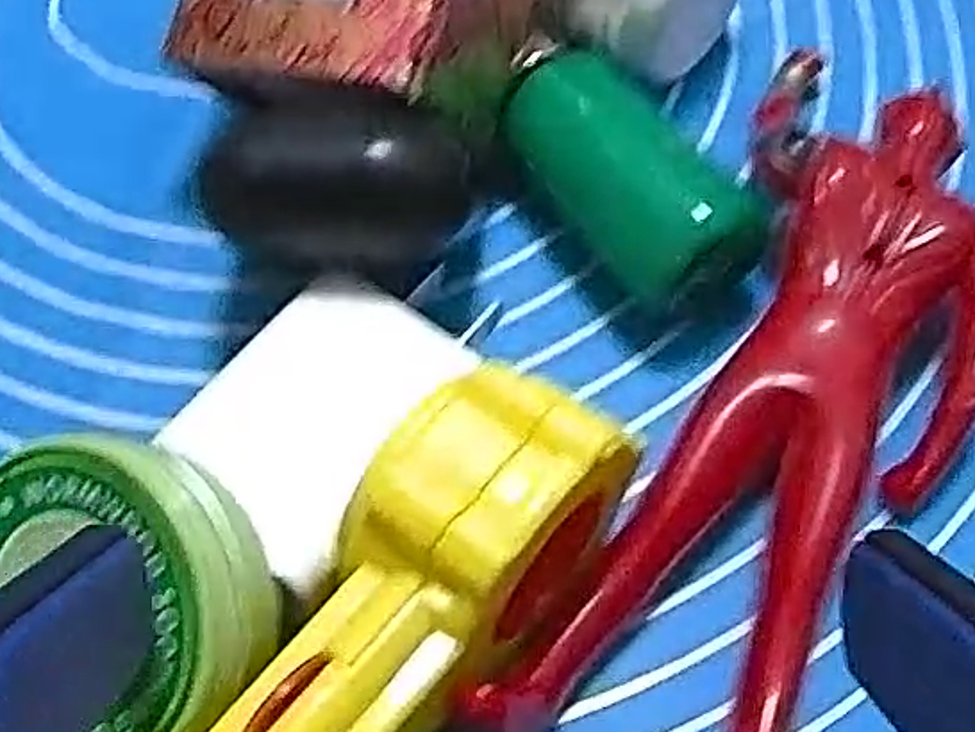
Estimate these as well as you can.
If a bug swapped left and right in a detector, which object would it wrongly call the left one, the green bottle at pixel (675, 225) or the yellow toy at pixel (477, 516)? The green bottle
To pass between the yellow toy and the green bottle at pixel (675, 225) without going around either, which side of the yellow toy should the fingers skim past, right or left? Right
